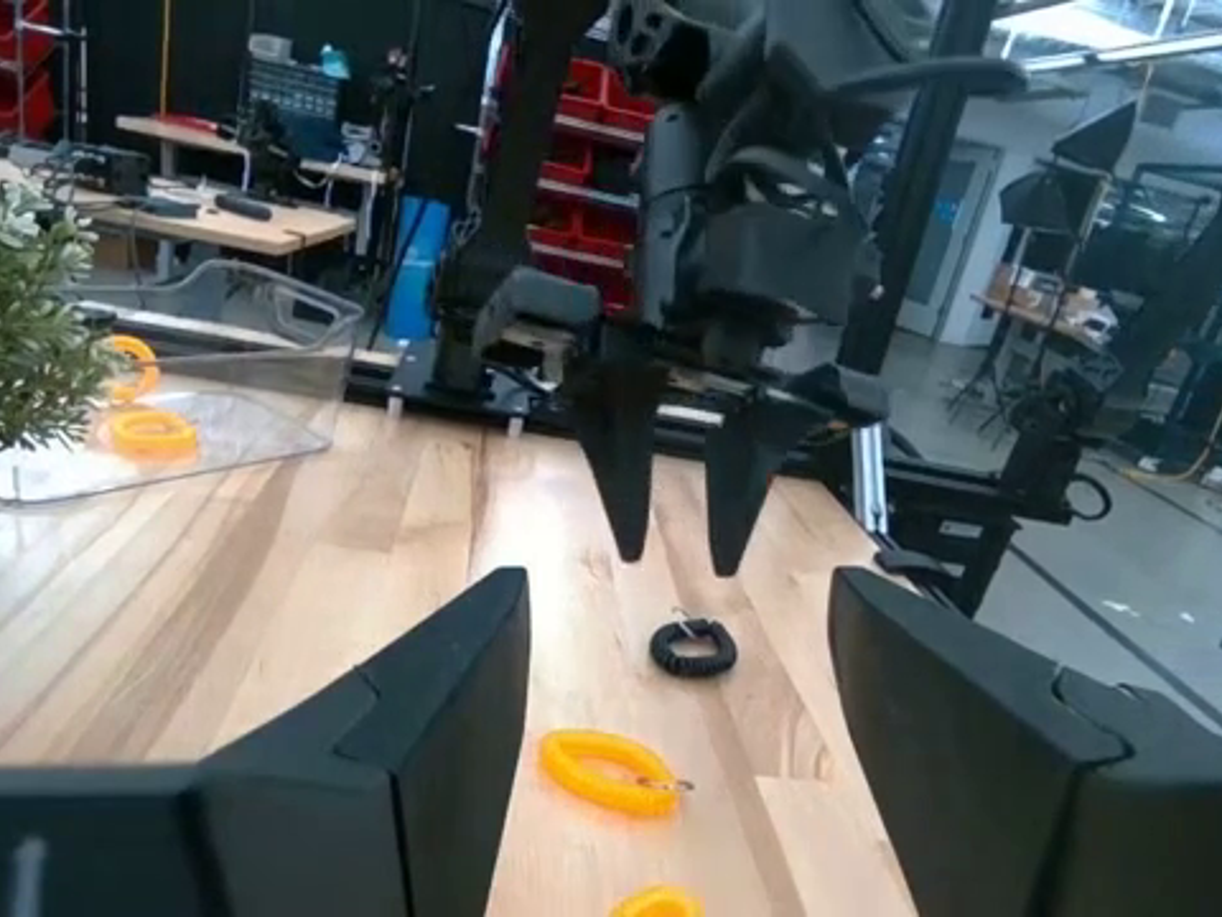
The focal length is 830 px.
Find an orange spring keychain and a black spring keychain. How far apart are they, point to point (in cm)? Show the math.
Orange spring keychain: pixel (640, 798), depth ≈ 34.5 cm
Black spring keychain: pixel (696, 627), depth ≈ 48.2 cm
Difference in the image plane ≈ 5.8 cm
Depth difference = 48.2 - 34.5 = 13.7 cm
Straight-line distance = √(difference in the image plane² + depth difference²) = √(5.8² + 13.7²) = 14.9 cm
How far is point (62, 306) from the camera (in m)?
0.325
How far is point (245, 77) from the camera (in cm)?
389.7
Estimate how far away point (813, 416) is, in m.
0.351
